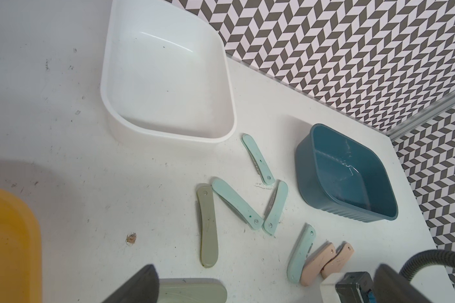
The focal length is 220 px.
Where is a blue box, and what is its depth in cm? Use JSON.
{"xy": [344, 185], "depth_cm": 52.4}
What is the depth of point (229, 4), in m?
0.44
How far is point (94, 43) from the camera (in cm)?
32.9
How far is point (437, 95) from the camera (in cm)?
72.4
